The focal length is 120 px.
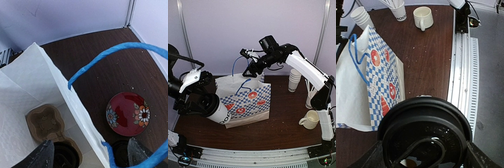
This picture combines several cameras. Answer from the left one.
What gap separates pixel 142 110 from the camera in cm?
37.4

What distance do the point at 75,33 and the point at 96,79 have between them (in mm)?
343

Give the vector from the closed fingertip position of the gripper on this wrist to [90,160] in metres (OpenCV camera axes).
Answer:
(0.012, 0.185, 0.228)

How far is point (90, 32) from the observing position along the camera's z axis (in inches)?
25.62

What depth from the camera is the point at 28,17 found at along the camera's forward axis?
47.2cm

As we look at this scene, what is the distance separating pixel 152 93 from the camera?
0.409 metres

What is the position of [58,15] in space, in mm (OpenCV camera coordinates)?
(-129, -338, 514)

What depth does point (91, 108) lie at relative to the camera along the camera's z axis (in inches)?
15.85

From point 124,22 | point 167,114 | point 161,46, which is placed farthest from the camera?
point 124,22

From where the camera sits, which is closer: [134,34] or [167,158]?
[167,158]

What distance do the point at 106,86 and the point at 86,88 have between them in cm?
7.6

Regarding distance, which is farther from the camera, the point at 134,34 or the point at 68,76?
the point at 134,34

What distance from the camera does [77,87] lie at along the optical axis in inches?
17.45

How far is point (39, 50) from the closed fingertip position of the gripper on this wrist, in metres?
0.158

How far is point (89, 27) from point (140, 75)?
0.392m

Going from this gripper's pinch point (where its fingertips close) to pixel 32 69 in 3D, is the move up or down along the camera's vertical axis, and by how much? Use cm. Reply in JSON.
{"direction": "up", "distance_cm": 8.1}

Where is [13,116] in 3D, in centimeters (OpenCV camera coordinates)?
(-17.7, 8.2, 25.7)

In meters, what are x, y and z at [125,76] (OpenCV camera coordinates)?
(0.163, -0.028, 0.452)

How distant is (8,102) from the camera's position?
24.3 centimetres

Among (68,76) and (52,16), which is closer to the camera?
(68,76)

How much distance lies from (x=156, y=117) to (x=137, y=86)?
141 mm

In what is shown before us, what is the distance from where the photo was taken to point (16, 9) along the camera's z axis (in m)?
0.411

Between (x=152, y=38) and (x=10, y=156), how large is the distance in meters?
0.677

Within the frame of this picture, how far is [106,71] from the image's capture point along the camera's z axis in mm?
469

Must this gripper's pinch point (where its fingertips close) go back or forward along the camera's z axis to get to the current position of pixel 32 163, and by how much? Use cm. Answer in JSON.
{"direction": "back", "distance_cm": 3.5}

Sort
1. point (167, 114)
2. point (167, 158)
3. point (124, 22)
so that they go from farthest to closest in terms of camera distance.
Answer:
point (124, 22), point (167, 114), point (167, 158)

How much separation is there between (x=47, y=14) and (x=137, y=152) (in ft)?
1.999
